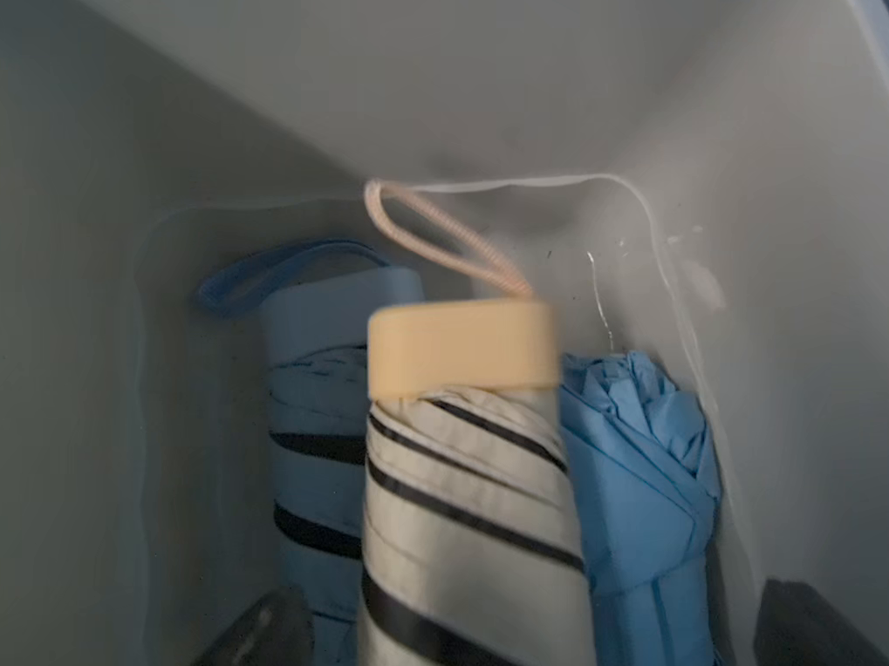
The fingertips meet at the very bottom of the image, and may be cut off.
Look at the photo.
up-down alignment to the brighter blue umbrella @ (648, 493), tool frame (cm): 3.7 down
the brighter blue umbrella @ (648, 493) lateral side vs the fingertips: right
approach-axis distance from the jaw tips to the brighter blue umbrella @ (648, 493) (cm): 7.0
